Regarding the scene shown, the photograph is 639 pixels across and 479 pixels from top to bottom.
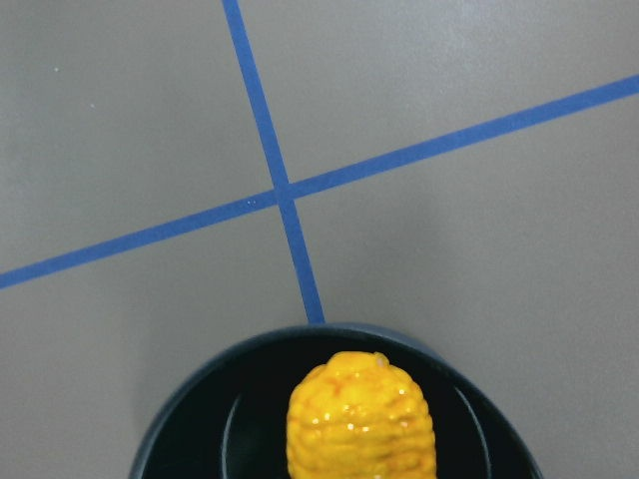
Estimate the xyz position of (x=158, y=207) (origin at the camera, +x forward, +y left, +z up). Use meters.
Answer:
(0.276, 0.097, 0.018)

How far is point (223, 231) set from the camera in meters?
0.268

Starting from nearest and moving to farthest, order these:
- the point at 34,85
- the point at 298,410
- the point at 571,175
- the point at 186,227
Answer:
1. the point at 298,410
2. the point at 571,175
3. the point at 186,227
4. the point at 34,85

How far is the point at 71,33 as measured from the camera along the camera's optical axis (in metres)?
0.296

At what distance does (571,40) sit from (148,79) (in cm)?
24.2

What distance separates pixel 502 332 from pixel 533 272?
3.5 centimetres

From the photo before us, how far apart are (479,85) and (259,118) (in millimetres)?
124

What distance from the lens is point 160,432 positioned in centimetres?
18.9

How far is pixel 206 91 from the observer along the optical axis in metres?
0.276

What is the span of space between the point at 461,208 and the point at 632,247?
85mm

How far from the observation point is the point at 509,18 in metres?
0.249

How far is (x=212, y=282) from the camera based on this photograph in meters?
0.267

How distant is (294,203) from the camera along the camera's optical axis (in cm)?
26.2

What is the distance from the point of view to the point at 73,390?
0.910 feet

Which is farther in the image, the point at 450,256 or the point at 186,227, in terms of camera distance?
the point at 186,227

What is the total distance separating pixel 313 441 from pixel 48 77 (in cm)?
28.0

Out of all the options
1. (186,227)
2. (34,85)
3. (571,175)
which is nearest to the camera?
(571,175)

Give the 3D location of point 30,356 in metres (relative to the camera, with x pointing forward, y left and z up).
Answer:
(0.284, 0.179, -0.074)

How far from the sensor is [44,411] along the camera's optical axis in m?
0.280

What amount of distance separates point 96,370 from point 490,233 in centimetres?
24.1

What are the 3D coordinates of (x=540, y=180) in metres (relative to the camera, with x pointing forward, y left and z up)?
(0.240, -0.115, 0.030)

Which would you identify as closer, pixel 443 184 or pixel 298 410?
pixel 298 410

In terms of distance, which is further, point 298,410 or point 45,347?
point 45,347
